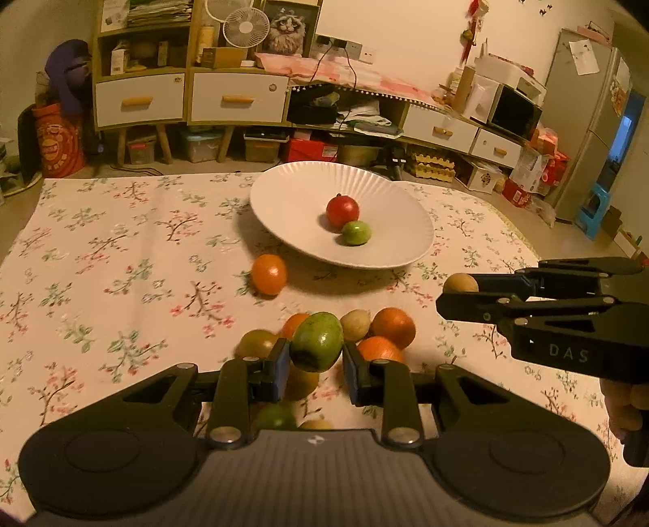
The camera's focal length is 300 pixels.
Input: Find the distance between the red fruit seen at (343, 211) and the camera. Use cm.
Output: 33.4 centimetres.
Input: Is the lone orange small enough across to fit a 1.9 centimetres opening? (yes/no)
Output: No.
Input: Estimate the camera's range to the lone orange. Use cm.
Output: 25.5 centimetres.
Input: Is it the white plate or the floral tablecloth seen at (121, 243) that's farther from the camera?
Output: The white plate.
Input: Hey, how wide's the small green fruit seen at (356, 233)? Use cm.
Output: 3.4 centimetres.
